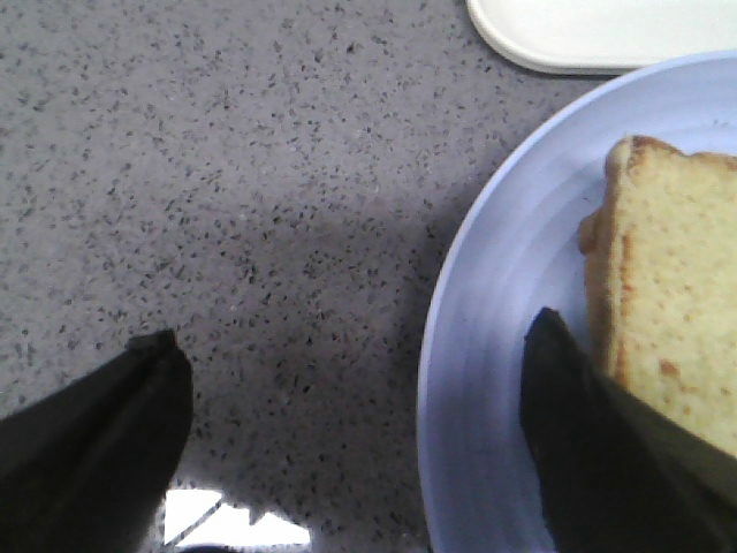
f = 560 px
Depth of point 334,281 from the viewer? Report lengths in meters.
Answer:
approx. 0.189 m
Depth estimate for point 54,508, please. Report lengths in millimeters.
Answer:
approx. 67 mm
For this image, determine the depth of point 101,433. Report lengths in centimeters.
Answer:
approx. 7.7 cm
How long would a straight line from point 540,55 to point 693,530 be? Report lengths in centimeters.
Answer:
approx. 16.7 cm
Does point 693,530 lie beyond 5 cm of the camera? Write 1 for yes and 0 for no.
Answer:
1
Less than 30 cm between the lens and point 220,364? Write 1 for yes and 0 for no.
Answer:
1
